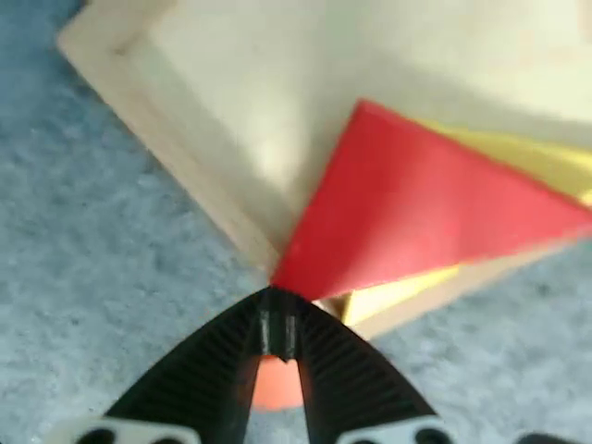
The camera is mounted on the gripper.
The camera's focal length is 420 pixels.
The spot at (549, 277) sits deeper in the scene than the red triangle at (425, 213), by 2.7 centimeters.
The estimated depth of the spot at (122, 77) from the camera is 10.4 centimeters.
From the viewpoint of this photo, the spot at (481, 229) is 10.7 centimeters away.
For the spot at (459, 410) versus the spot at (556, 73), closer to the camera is the spot at (556, 73).
